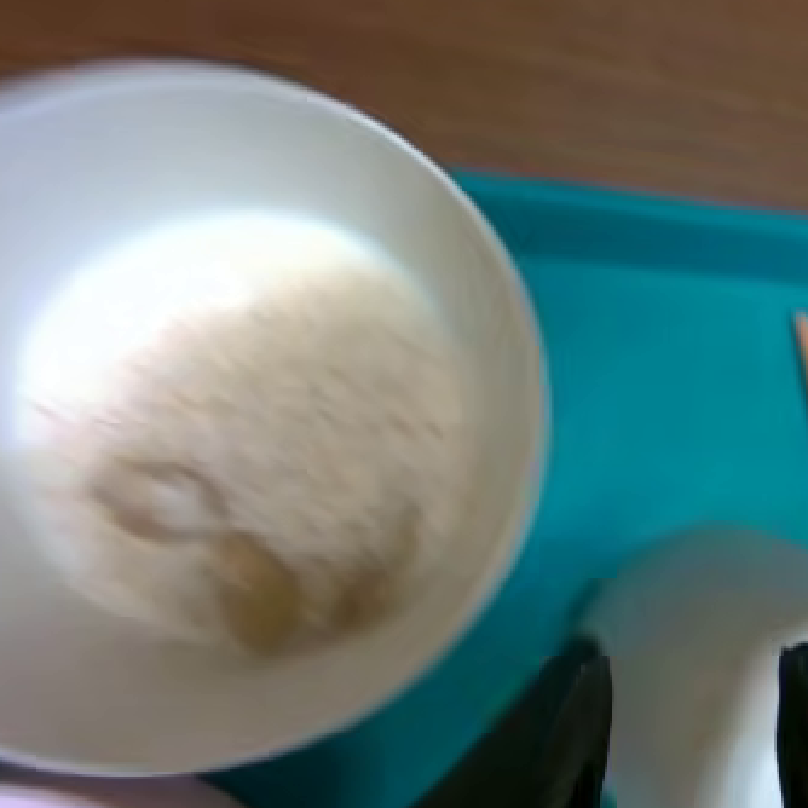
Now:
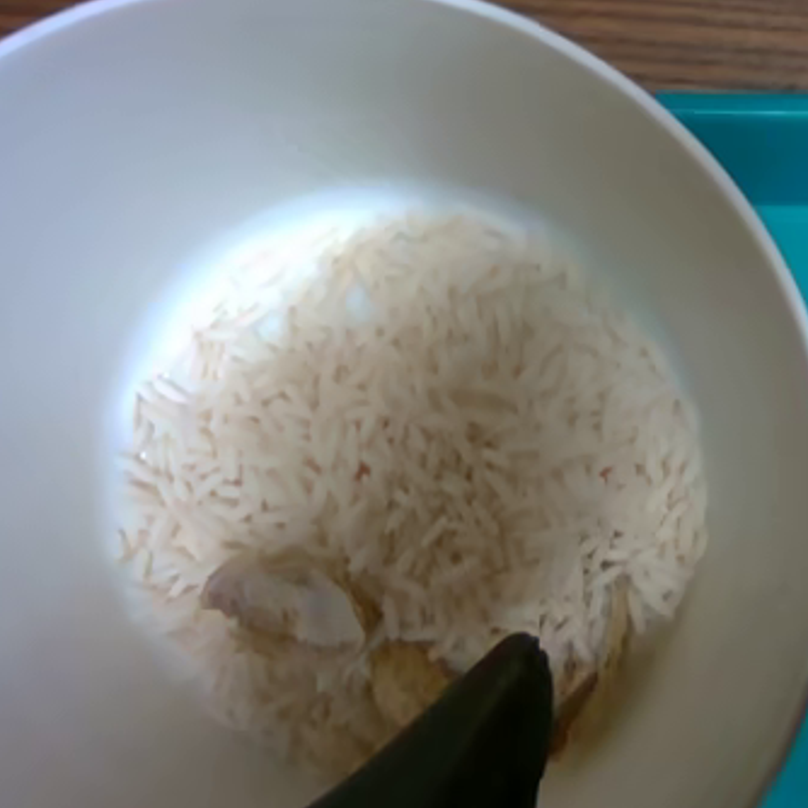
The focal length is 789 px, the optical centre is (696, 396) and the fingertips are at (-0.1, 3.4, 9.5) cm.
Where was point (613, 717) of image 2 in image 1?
[396, 602]
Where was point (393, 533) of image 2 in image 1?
[243, 456]
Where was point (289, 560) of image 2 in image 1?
[157, 468]
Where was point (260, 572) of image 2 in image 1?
[133, 475]
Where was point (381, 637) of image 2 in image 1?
[225, 528]
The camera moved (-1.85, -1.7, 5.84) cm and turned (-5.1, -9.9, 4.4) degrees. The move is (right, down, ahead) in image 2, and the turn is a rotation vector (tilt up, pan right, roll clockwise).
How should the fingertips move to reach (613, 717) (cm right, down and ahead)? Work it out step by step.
In image 1: (396, 602)
Lens distortion: small
Without the rotation = (396, 602) rotated by (5.1, 9.9, -4.4) degrees = (561, 537)
Parallax in y = 537 − 717 = -180 px
Pixels from centre = 537 − 396 = 141 px
Depth = (focal length × move down − pixels from centre × move ahead) / parallax = (789 × (-1.7) − 141 × 5.84) / (-180) = (-1341.3 − 823.44) / (-180) = -2164.74 / (-180) = 12.0 cm
Right of the camera = (x − centre x) × depth / focal length = (613 − 696) × 12.0 / 789 = -1.3 cm
Down from the camera = (y − centre y) × depth / focal length = (717 − 396) × 12.0 / 789 = 4.9 cm
Offset = (right, down, depth) − fingertips = (-1.3, 4.9, 12.0) − (-0.1, 3.4, 9.5) = (-1.2, 1.5, 2.5) cm
Is that point where the fingertips would close? no
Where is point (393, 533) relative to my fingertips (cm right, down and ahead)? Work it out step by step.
In image 1: (243, 456)
Lens distortion: small
Without the rotation = (243, 456) rotated by (5.1, 9.9, -4.4) degrees = (414, 410)
Parallax in y = 410 − 533 = -123 px
Pixels from centre = 410 − 396 = 14 px
Depth = (focal length × move down − pixels from centre × move ahead) / parallax = (789 × (-1.7) − 14 × 5.84) / (-123) = (-1341.3 − 81.76) / (-123) = -1423.06 / (-123) = 11.6 cm
Right of the camera = (x − centre x) × depth / focal length = (393 − 696) × 11.6 / 789 = -4.5 cm
Down from the camera = (y − centre y) × depth / focal length = (533 − 396) × 11.6 / 789 = 2.0 cm
Offset = (right, down, depth) − fingertips = (-4.5, 2.0, 11.6) − (-0.1, 3.4, 9.5) = (-4.4, -1.4, 2.1) cm
Is that point where the fingertips would close? no
